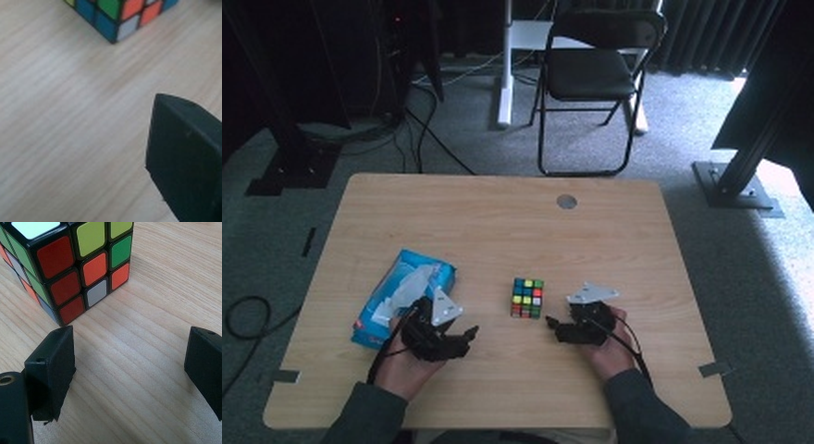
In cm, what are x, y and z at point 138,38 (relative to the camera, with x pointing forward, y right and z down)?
(22.0, 1.6, -4.4)

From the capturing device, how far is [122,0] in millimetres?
185

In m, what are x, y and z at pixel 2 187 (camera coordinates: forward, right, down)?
(0.167, -0.054, 0.039)

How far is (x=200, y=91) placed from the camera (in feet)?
0.68

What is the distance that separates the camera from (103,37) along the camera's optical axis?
0.715 feet

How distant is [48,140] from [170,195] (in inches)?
3.89

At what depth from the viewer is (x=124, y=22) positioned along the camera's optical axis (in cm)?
20.3

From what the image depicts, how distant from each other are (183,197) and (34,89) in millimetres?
126

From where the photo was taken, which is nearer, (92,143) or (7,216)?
(7,216)

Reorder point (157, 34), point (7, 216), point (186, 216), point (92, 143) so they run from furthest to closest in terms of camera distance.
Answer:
1. point (157, 34)
2. point (92, 143)
3. point (7, 216)
4. point (186, 216)

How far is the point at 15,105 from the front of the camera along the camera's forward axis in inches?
7.45

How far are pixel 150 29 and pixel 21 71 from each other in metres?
0.08

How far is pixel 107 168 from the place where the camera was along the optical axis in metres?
0.18

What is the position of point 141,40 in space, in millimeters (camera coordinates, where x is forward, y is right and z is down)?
(220, 18, -43)

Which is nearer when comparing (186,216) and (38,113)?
(186,216)

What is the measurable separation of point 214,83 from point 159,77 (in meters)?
0.03

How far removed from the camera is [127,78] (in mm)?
206

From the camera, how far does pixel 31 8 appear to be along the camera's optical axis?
0.22 metres

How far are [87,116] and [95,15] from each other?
6.3cm

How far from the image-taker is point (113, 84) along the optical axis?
203mm

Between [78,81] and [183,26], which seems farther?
[183,26]

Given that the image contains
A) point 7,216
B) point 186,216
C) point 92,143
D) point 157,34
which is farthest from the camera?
point 157,34
